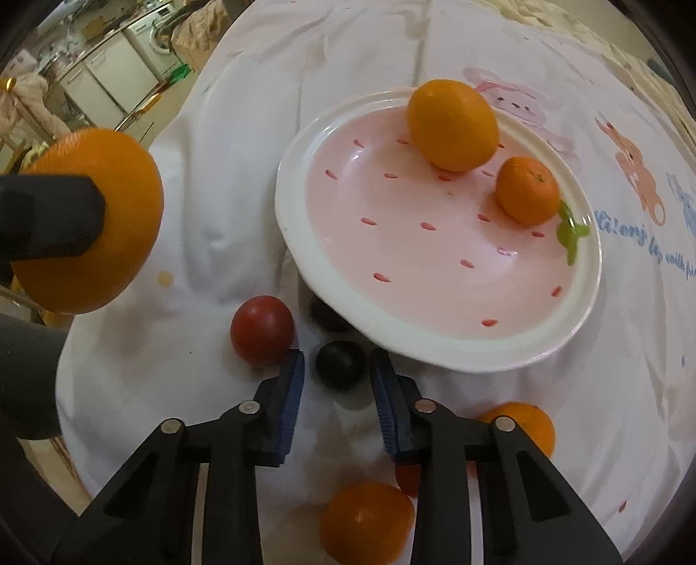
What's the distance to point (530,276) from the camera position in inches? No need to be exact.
5
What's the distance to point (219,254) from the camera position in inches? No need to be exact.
6
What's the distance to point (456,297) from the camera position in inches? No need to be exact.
5
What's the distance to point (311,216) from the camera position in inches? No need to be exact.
5
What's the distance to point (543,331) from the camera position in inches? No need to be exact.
4
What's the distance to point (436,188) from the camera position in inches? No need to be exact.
6
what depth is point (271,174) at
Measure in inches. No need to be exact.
6
